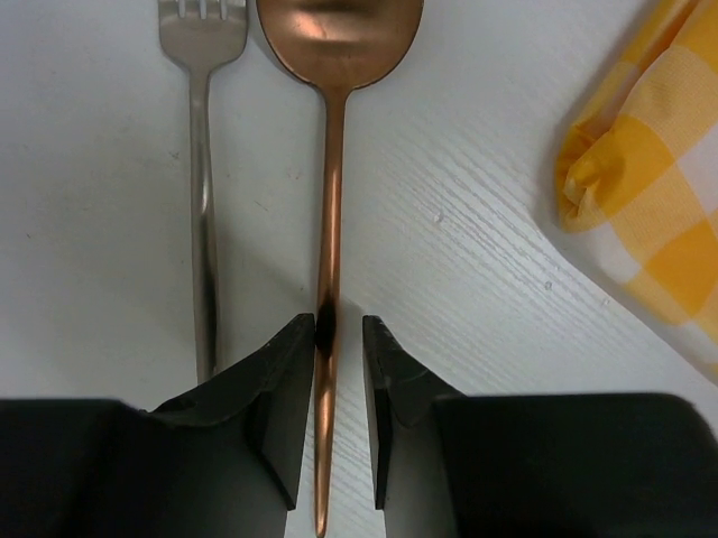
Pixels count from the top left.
Give the depth of the copper spoon seen at 329,168 relative to the camera. (Unit: mm) Format: JSON

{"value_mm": 142}

Give the depth of the silver fork seen at 202,168 relative to the camera. (Unit: mm) Format: JSON

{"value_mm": 140}

Give the depth of the point at 462,178 relative to the camera. (Unit: mm) Format: JSON

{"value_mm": 151}

Give the depth of the point at 698,159 relative to the camera. (Unit: mm) Format: JSON

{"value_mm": 135}

Give the depth of the point at 167,465 relative to the camera. (Unit: mm) Format: JSON

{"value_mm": 42}

Give the depth of the point at 691,151 relative to the camera. (Unit: mm) Format: JSON

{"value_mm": 134}

